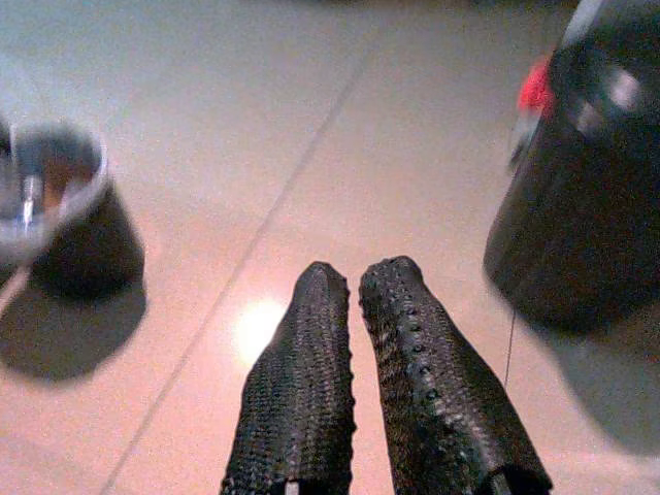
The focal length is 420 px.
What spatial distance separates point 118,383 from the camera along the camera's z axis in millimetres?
747

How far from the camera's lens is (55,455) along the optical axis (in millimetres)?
682

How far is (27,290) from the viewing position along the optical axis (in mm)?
867

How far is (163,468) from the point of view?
0.667 meters

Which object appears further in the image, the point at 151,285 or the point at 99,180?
the point at 151,285

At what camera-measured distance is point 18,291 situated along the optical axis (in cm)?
86.5

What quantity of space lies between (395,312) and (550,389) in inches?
31.58

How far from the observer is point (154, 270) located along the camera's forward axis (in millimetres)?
879

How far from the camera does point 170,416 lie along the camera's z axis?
712mm

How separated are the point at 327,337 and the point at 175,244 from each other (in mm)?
903

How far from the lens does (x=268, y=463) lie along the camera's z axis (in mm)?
54

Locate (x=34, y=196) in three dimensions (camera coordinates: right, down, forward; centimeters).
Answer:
(-53.8, -8.5, 76.4)

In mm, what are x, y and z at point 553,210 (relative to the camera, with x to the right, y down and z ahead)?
(333, -47, 615)

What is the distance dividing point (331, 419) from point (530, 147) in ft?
2.261

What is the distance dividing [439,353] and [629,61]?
2.081 ft

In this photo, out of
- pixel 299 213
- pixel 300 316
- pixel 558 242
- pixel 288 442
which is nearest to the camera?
pixel 288 442

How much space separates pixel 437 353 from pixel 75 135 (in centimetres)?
83.8

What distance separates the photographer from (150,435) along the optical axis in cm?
69.5

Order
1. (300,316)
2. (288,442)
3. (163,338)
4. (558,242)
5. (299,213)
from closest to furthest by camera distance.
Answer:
(288,442), (300,316), (558,242), (163,338), (299,213)

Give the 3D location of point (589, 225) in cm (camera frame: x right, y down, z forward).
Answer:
(36.5, -2.4, 57.9)

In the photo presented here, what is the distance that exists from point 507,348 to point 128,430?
0.685 meters

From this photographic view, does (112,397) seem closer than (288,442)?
No

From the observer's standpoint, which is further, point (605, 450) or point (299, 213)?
point (299, 213)
